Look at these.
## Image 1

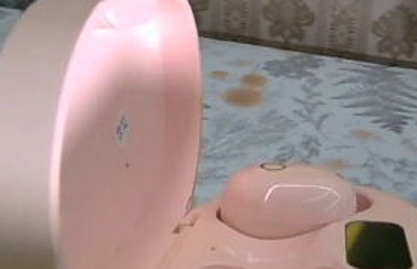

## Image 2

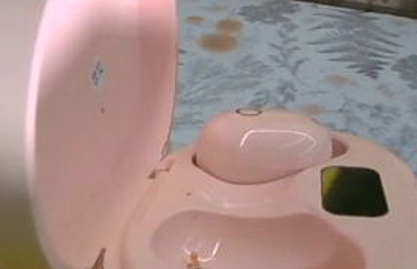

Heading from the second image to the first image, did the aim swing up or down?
Up

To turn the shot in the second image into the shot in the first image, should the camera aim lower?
No

